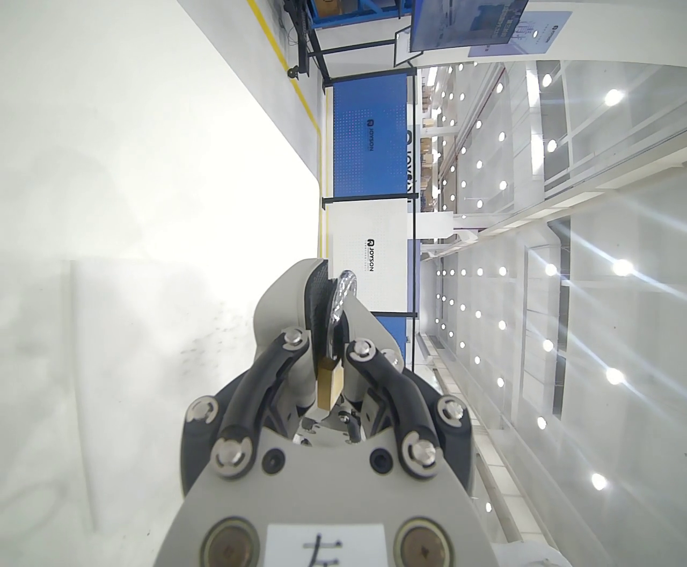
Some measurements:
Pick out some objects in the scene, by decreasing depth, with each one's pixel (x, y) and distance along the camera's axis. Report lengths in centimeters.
- ceiling light: [598, 481]; 315.8 cm
- blue partition panel: [370, 126]; 278.6 cm

